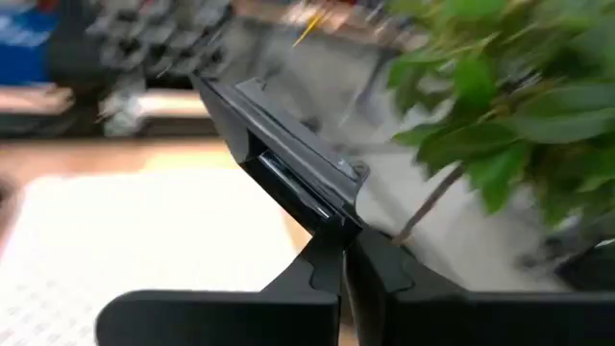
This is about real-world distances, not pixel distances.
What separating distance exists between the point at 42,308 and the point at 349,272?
0.741ft

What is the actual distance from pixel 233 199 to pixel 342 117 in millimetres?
2465

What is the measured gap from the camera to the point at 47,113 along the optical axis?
51.6 cm

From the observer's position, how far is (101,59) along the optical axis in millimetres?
473

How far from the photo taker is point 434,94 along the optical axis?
18.8 cm

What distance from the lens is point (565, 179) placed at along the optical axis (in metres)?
0.17

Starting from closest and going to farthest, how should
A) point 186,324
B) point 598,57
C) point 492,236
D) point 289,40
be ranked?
point 186,324 → point 598,57 → point 492,236 → point 289,40

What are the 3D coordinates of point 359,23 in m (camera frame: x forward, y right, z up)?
(2.326, 0.379, 1.140)

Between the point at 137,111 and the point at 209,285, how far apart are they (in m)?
0.47

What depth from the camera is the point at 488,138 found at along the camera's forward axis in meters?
0.17

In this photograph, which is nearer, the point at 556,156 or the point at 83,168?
the point at 556,156

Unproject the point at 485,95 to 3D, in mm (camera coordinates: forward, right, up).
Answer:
(174, 99, 45)

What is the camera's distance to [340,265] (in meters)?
0.07

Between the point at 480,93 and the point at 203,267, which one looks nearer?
the point at 480,93

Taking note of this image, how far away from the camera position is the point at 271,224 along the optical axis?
310mm

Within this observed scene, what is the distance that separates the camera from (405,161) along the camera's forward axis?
7.902ft

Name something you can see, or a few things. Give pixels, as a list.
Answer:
- plate (288, 163)

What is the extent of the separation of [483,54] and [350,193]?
0.415 ft
